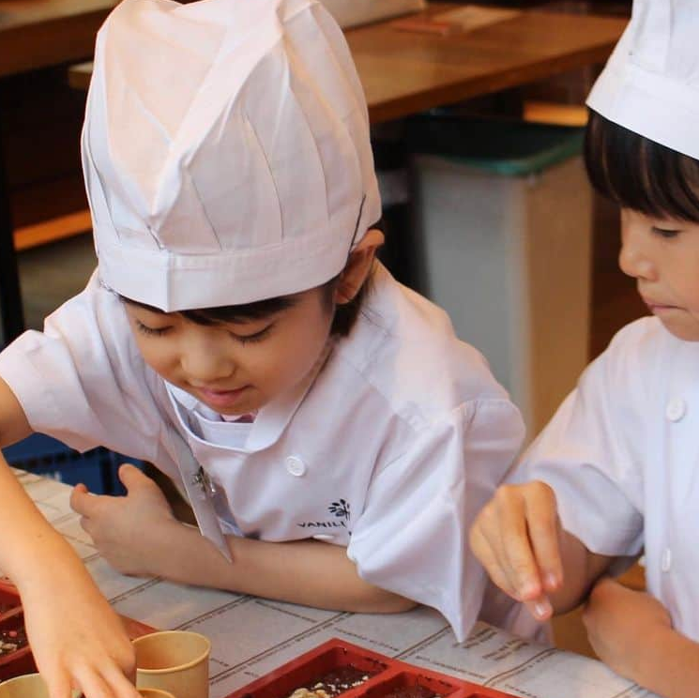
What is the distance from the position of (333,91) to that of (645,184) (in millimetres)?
258

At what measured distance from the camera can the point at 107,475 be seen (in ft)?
8.06

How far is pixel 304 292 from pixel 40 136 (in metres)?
3.07

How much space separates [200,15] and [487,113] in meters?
2.77

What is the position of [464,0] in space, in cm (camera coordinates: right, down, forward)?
(29, -88, 385)

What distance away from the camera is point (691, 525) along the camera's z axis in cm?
135

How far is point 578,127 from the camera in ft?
10.9

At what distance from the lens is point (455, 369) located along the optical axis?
139 cm

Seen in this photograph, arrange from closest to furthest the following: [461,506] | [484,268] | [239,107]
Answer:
[239,107]
[461,506]
[484,268]

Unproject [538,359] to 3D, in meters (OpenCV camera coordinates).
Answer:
(0.41, 0.02, 3.30)

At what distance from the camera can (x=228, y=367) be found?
1230 mm

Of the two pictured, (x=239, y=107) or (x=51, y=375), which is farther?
(x=51, y=375)

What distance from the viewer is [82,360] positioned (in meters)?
1.44

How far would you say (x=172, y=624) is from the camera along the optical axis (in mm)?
1356

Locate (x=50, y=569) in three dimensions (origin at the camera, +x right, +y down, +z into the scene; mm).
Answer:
(-227, 167, 1123)

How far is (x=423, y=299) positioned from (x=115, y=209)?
393 mm

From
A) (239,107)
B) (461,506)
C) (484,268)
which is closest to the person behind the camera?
(239,107)

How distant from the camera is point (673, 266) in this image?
1186 millimetres

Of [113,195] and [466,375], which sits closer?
[113,195]

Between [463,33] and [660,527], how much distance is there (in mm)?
2102

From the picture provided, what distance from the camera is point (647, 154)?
46.6 inches

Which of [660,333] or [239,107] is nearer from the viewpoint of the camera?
[239,107]

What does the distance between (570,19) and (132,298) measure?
236 centimetres
